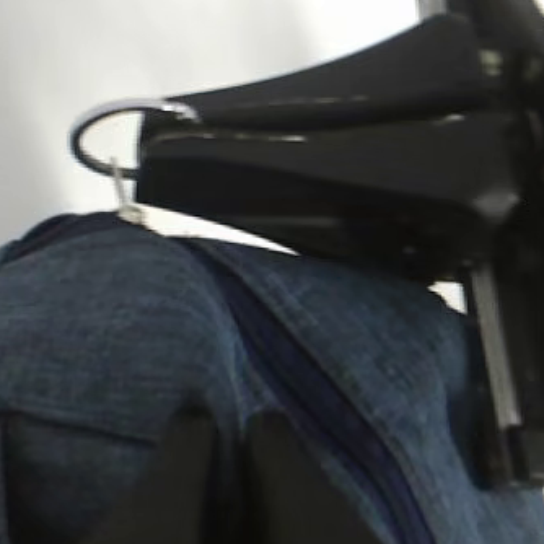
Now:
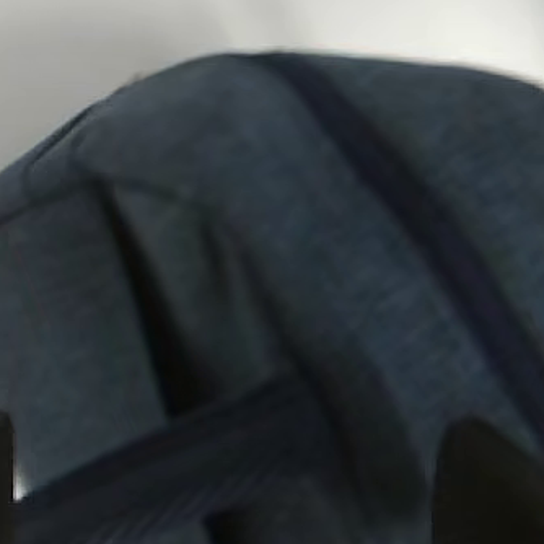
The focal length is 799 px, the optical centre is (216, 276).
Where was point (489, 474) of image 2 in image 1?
on the gripper
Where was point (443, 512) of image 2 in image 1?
on the gripper
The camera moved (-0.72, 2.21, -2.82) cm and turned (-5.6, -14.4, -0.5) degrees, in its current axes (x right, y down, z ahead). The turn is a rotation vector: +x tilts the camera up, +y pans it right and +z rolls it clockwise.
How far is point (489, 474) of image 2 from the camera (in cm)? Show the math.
Match in image 1: it moves with the camera, so can't triangulate
Estimated depth ≈ 10.1 cm
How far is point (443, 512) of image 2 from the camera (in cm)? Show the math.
Match in image 1: it moves with the camera, so can't triangulate
Estimated depth ≈ 11.7 cm
